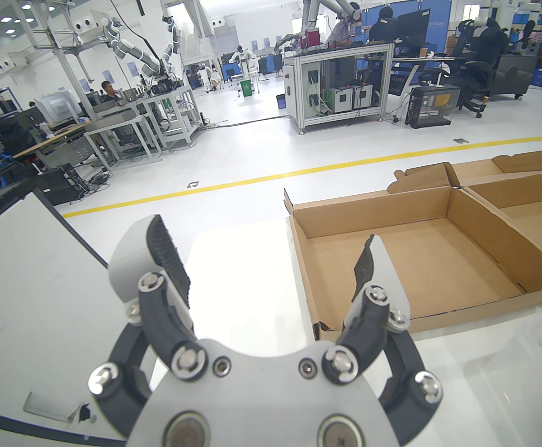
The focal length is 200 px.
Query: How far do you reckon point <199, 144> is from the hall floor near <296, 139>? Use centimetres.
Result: 161.7
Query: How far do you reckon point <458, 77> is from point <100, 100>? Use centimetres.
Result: 578.4
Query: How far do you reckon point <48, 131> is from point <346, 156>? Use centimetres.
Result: 399.6
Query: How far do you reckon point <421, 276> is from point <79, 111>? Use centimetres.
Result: 467.8
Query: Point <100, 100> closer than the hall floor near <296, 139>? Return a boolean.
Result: False
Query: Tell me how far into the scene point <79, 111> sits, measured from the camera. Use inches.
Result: 121.1
